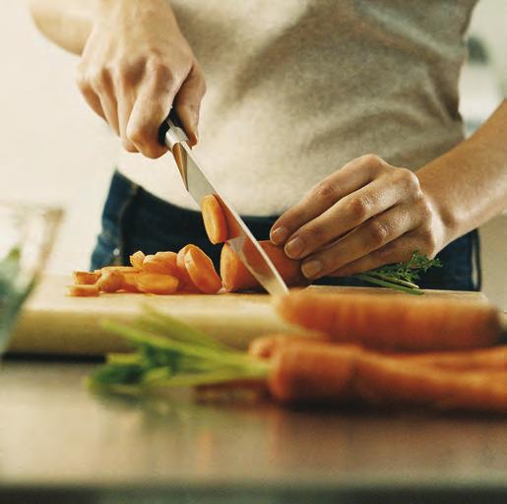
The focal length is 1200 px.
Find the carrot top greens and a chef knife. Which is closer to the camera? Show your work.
Carrot top greens: at (171, 357), depth: about 67.6 cm
Chef knife: at (231, 216), depth: about 105.5 cm
Comparison: 67.6 < 105.5
Closer to the camera: carrot top greens
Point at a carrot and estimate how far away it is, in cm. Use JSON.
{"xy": [378, 379], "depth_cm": 68.1}
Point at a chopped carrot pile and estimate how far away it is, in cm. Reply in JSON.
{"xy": [152, 275], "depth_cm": 109.3}
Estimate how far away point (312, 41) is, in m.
1.359
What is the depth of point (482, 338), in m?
0.716
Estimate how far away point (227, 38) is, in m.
1.381
